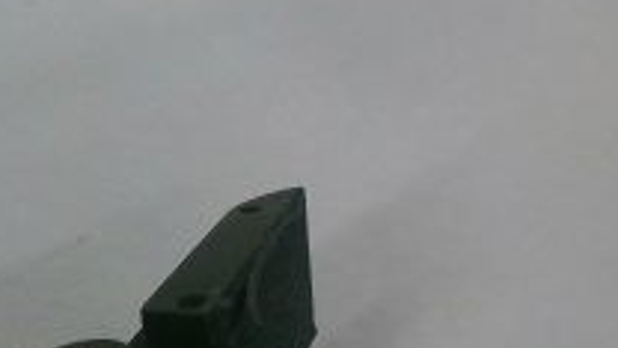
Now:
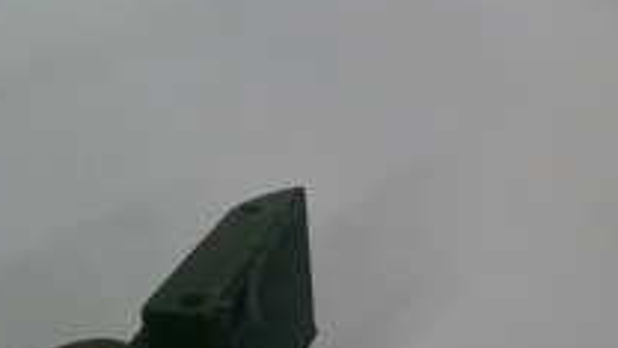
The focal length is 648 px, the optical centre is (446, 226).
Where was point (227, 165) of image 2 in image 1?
[253, 81]
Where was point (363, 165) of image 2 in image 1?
[384, 88]
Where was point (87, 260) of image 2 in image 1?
[122, 159]
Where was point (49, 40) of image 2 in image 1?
out of view
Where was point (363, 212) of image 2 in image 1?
[384, 131]
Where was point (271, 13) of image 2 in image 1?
out of view
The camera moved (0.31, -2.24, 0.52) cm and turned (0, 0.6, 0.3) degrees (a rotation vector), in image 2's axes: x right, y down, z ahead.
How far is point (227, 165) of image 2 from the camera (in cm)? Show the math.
Match in image 1: (253, 81)
Lens distortion: small
With the camera's turn undone = (253, 81) rotated by (0, -0.6, -0.3) degrees = (245, 82)
Disparity in y = 82 − 165 = -83 px
Pixels from centre = 82 − 226 = -144 px
Depth = (focal length × move down − pixels from centre × move ahead) ÷ disparity = (648 × (-2.24) − (-144) × 0.52) ÷ (-83) = (-1451.52 − (-74.88)) ÷ (-83) = -1376.64 ÷ (-83) = 16.6 cm
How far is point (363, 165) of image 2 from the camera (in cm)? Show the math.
Match in image 1: (384, 88)
Lens distortion: small
With the camera's turn undone = (384, 88) rotated by (0, -0.6, -0.3) degrees = (376, 88)
Disparity in y = 88 − 165 = -77 px
Pixels from centre = 88 − 226 = -138 px
Depth = (focal length × move down − pixels from centre × move ahead) ÷ disparity = (648 × (-2.24) − (-138) × 0.52) ÷ (-77) = (-1451.52 − (-71.76)) ÷ (-77) = -1379.76 ÷ (-77) = 17.9 cm
